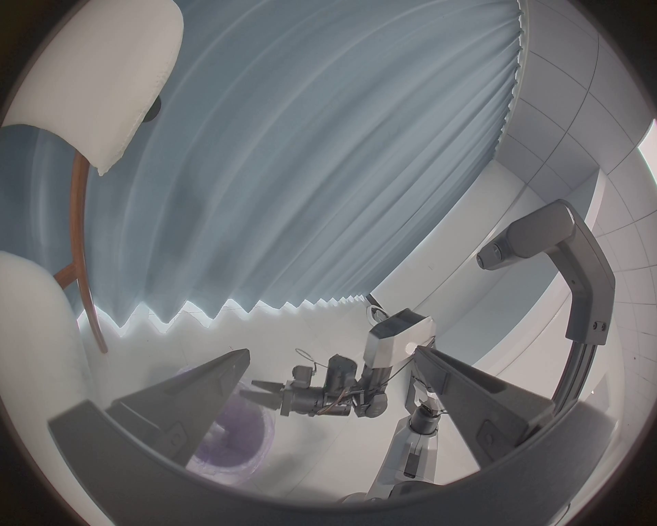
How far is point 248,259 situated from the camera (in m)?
0.58

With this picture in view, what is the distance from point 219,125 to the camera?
0.958 feet

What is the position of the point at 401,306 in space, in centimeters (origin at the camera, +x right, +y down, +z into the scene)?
(99.7, 56.8, 224.7)

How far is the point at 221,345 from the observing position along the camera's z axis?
67.8cm

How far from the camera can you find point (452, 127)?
2.257 ft

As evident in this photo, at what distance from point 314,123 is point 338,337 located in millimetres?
1340

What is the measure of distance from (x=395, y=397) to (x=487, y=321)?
1416 millimetres

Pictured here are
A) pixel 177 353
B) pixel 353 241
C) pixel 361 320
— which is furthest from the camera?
pixel 361 320

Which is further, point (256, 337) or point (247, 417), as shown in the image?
point (256, 337)

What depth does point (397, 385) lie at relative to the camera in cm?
135.0

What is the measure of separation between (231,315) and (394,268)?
6.694 feet

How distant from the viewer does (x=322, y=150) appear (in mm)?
457

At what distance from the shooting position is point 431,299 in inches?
82.26

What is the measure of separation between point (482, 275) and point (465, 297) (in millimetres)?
349

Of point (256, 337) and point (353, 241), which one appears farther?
point (353, 241)

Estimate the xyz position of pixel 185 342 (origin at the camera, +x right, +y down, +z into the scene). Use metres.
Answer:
(-0.572, 0.317, 0.564)

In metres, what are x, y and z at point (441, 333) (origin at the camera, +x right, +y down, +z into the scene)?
(1.502, 0.916, 2.014)

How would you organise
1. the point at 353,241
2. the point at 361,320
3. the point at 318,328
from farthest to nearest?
the point at 361,320, the point at 318,328, the point at 353,241

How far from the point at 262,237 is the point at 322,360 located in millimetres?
848

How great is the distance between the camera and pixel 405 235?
1507 mm

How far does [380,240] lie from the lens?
1269 millimetres

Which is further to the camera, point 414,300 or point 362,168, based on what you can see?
point 414,300

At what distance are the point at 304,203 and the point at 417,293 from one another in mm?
2052
